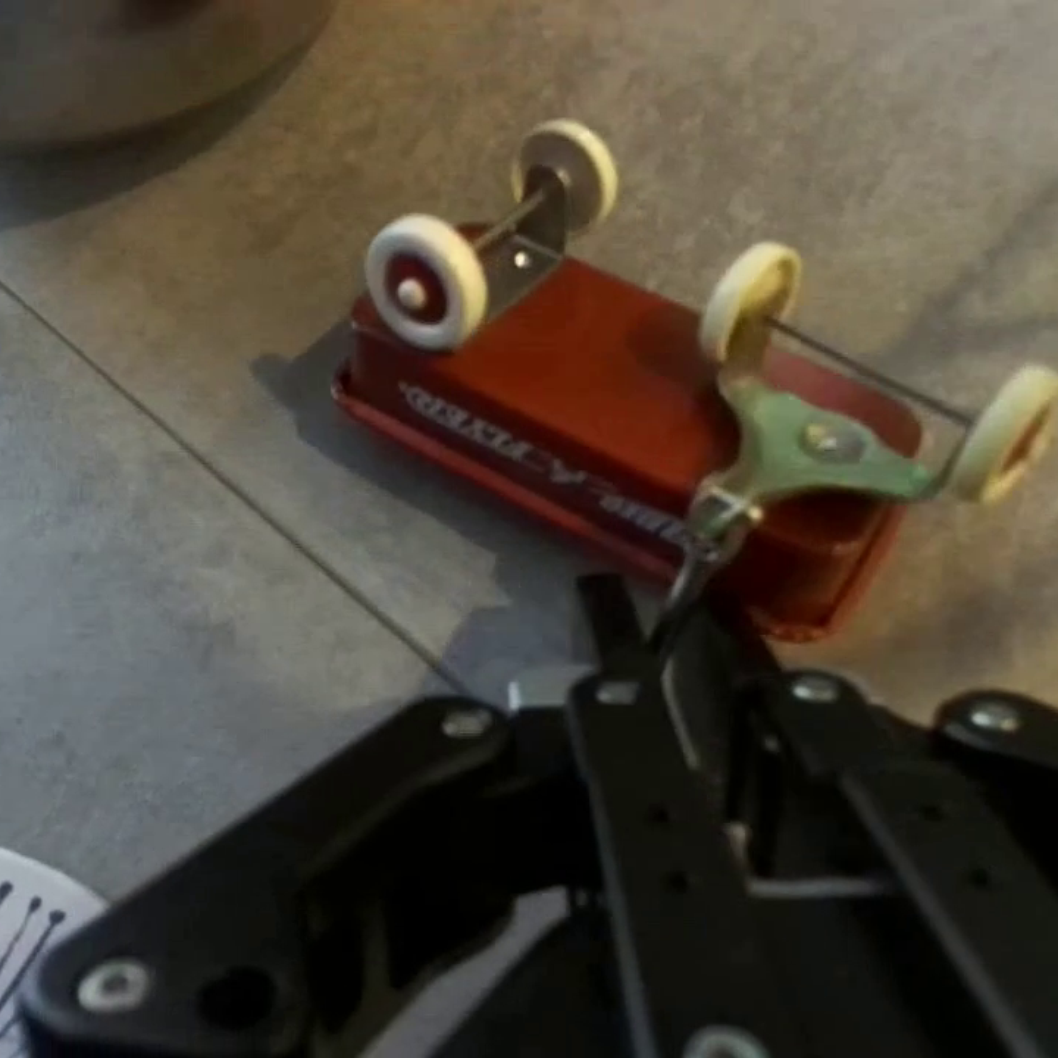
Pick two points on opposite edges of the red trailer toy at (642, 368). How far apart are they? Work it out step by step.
True size ≈ 8.8 cm
Endpoints: (381, 232), (902, 504)
Size in the image = √((902 - 381)² + (504 - 232)²) = 588 px
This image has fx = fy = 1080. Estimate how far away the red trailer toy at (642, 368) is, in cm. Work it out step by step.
Depth = focal length · true size / size in the image = 1080 · 8.8 / 588 = 16.2 cm
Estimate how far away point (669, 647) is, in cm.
16.1
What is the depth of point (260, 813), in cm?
10.6
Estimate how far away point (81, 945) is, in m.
0.089
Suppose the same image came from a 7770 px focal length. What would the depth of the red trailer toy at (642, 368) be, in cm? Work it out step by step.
Depth = focal length · true size / size in the image = 7770 · 8.8 / 588 = 116.3 cm
